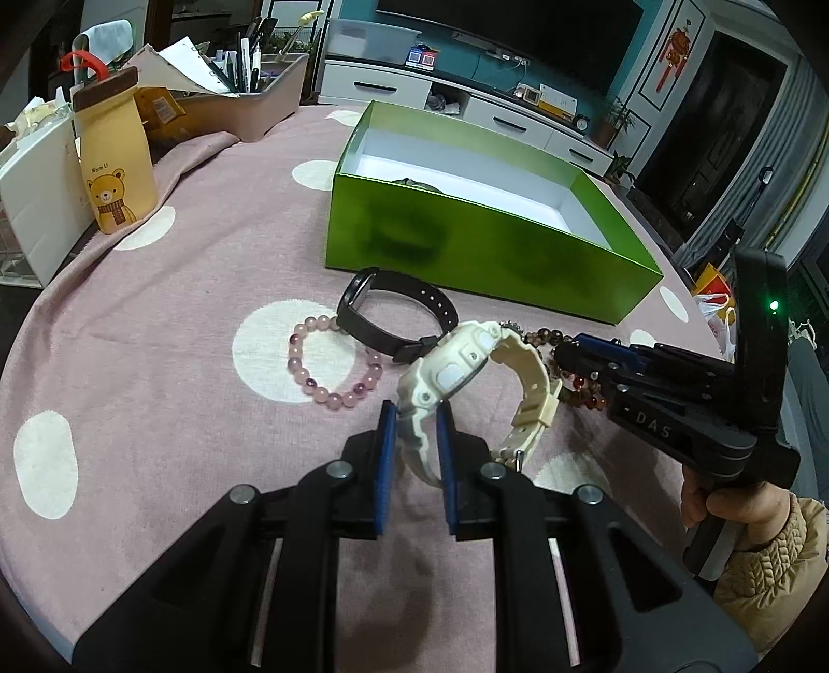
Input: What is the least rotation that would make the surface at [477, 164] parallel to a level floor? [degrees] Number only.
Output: 88
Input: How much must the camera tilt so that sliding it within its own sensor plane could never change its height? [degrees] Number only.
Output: 37
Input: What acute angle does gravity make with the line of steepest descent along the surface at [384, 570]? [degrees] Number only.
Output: 90
